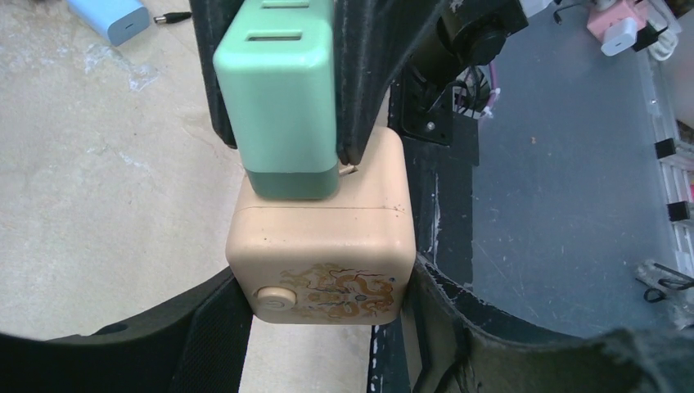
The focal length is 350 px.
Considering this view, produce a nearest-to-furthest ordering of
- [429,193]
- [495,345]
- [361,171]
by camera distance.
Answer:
[495,345] < [361,171] < [429,193]

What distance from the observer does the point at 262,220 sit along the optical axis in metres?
0.100

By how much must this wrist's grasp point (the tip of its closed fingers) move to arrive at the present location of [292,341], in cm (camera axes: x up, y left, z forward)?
(-9.9, 4.4, 15.4)

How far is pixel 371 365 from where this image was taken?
1.059ft

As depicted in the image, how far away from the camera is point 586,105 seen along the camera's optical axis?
0.570m

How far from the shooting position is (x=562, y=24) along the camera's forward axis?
0.610 metres

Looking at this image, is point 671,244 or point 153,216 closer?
point 153,216

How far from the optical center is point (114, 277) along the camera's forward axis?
265 mm

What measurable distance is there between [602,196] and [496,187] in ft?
0.700

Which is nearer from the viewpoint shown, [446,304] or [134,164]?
[446,304]

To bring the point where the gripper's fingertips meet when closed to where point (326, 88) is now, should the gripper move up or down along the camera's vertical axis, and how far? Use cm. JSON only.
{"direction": "up", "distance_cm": 4.9}

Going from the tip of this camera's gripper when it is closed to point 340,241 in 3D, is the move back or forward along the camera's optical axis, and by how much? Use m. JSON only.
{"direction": "back", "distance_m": 0.051}

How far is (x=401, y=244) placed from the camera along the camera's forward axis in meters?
0.099

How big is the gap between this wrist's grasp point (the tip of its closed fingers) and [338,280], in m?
0.044

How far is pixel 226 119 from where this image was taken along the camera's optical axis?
9.3cm

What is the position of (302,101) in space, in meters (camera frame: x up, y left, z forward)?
(0.021, 0.011, 0.077)

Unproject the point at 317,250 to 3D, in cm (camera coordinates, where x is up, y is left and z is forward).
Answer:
(-1.4, 1.0, 9.7)

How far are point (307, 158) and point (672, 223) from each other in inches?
28.76

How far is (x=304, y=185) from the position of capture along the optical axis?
97mm

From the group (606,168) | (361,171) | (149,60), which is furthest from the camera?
(606,168)

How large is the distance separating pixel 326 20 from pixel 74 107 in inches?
11.95

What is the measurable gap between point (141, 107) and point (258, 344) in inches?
8.97

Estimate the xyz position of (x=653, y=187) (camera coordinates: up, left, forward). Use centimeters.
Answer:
(1.9, -50.7, 58.5)

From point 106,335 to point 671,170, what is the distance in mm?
830

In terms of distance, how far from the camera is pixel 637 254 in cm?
51.8

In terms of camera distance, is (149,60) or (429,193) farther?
(429,193)

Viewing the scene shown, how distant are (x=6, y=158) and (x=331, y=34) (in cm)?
31.0
